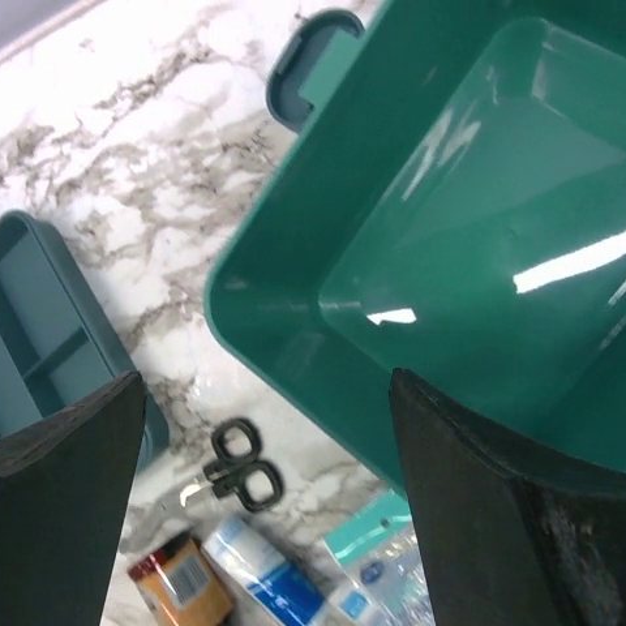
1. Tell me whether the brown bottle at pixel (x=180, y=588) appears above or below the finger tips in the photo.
below
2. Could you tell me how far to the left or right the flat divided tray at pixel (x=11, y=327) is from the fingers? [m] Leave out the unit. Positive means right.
-0.208
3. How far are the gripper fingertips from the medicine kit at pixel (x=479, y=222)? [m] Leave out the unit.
0.188
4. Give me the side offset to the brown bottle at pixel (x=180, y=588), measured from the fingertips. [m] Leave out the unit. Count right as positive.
-0.059
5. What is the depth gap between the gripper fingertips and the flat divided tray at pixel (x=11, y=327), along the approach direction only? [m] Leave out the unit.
0.169
